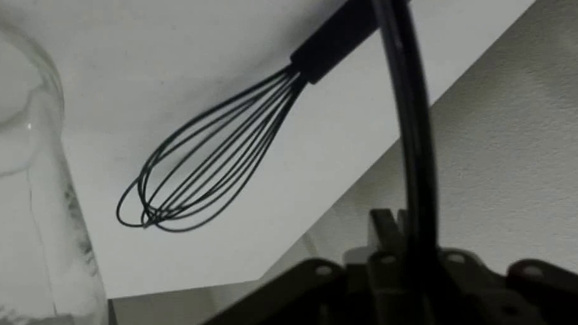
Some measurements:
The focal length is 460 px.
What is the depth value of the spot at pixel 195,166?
13.0 in
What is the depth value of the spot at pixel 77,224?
6.6 in
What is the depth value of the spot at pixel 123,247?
15.2 in
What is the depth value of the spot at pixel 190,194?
13.7 in
